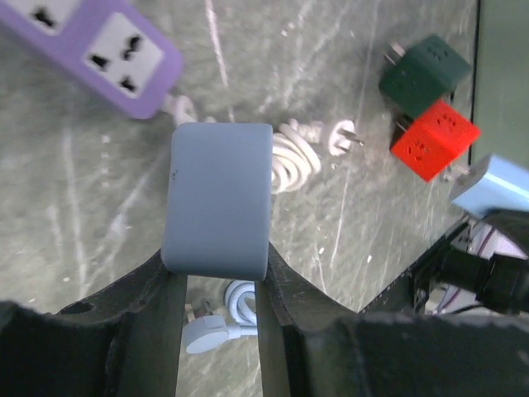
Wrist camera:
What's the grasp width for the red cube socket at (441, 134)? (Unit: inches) About 3.1 in
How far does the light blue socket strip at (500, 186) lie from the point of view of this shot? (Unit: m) About 0.229 m
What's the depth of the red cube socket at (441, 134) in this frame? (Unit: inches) About 15.2 in
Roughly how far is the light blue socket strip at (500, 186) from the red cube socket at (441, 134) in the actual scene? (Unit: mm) About 176 mm
